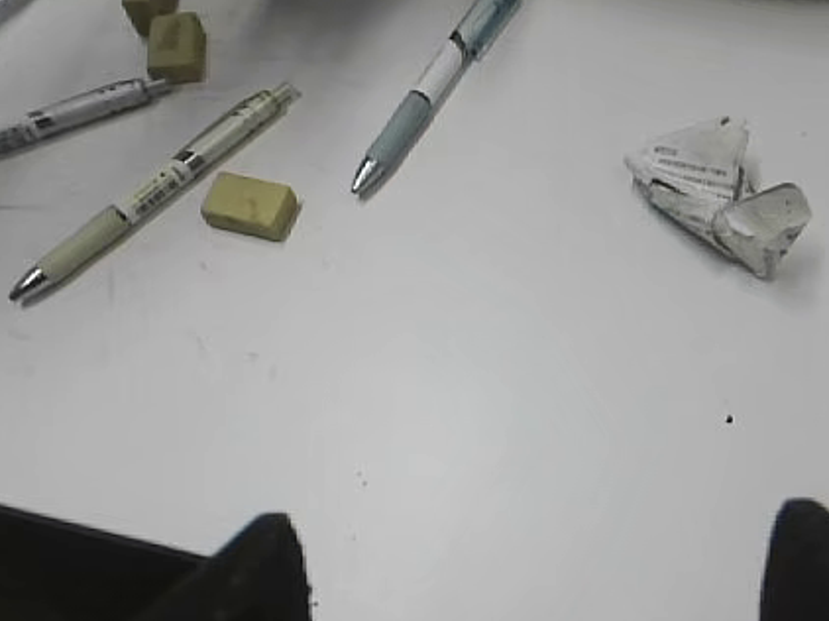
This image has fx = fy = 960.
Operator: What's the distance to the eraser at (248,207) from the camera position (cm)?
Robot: 39.1 cm.
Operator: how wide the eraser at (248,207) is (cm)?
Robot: 2.2 cm.
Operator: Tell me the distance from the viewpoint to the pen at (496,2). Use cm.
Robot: 44.0 cm.
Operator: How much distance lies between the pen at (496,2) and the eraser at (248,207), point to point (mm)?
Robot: 149 mm.
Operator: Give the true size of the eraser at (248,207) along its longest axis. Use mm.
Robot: 36 mm.
